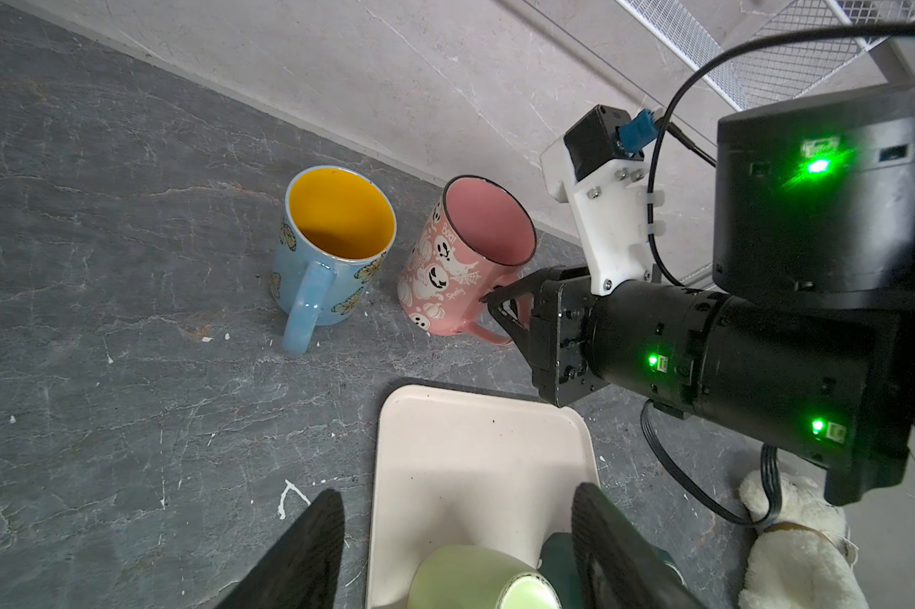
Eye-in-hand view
The remaining forward travel before the fingers are even with the blue mug located at 328,261 is 184 mm.
Relative to where the gripper currently aims, the pink mug located at 467,248 lies 6 mm right and 4 mm up.
The gripper's remaining advance to be level with the pink mug located at 467,248 is 190 mm.
In the left-right direction, the blue mug located at 328,261 is displaced from the claw by 94 mm left.
